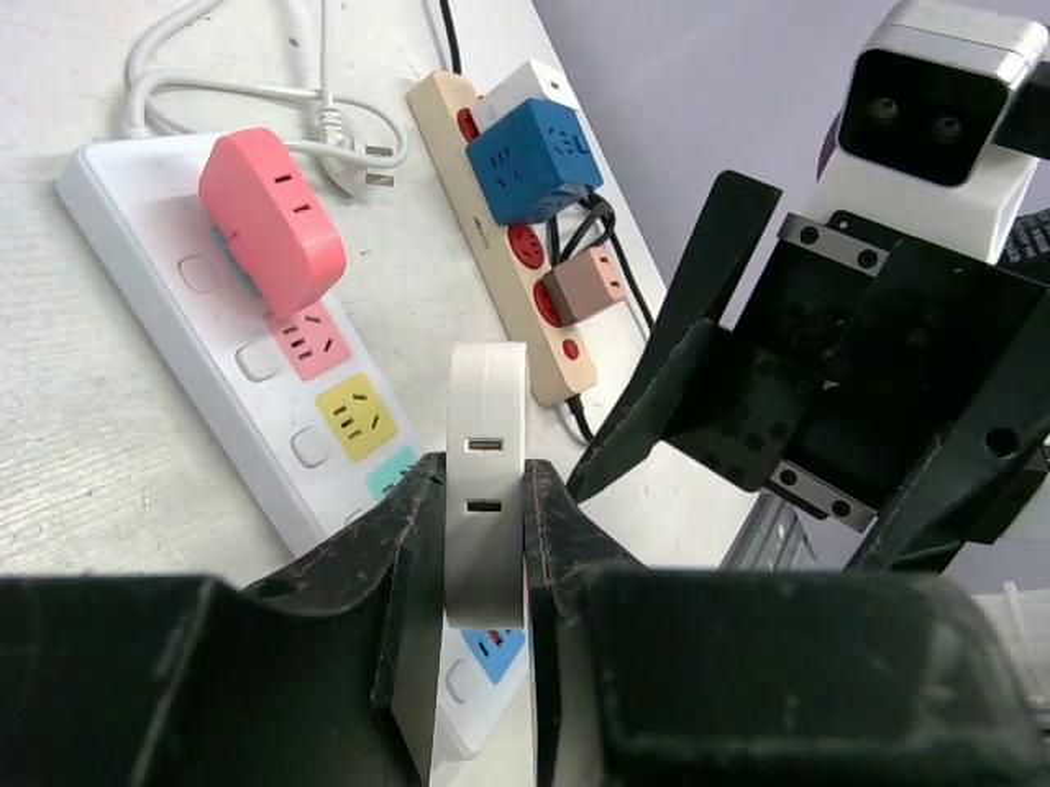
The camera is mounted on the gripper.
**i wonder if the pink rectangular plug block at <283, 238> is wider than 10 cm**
no

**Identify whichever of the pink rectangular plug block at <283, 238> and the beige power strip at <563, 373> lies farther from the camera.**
the beige power strip

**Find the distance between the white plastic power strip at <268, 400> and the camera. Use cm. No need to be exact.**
27 cm

